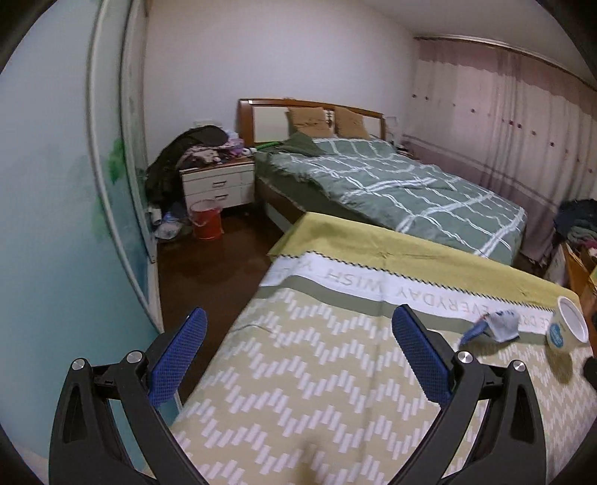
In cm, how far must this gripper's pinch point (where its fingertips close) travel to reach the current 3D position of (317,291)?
12.1

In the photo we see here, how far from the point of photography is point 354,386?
15.7cm

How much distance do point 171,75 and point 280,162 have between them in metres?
1.332

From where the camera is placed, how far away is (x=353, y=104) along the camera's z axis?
236.0 cm

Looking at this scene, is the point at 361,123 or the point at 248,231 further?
the point at 361,123

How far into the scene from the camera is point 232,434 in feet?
0.383

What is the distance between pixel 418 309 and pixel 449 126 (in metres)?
3.356

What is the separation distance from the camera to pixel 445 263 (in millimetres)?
278

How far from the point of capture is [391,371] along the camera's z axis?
6.53 inches

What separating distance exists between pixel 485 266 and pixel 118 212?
47.96 inches

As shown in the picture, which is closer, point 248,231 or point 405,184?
point 405,184

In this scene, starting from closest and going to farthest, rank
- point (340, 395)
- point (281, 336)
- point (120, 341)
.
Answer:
point (340, 395), point (281, 336), point (120, 341)

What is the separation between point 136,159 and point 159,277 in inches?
33.02

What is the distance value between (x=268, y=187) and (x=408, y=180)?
100.9cm

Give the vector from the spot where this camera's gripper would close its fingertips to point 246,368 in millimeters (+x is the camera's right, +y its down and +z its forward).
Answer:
(-41, 66, 36)

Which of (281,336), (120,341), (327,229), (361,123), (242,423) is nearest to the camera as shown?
(242,423)

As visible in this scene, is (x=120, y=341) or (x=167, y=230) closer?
(x=120, y=341)

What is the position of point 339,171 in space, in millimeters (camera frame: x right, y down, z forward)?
(268, -455, 1335)

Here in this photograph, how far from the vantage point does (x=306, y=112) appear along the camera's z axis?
2008 millimetres

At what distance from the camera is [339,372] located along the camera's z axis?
0.551 feet

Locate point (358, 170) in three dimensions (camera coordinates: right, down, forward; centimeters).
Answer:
(40.8, -49.1, 139.6)

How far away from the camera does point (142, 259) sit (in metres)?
1.141

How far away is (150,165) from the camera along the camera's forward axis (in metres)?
1.678

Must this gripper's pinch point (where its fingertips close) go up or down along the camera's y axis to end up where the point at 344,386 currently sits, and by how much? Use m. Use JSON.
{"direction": "down", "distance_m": 0.078}

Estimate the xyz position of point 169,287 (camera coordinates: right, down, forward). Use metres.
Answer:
(-0.775, 0.255, 1.241)

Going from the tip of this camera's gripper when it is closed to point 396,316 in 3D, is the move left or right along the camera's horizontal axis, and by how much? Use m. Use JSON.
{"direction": "right", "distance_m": 0.051}

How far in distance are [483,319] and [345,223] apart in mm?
234
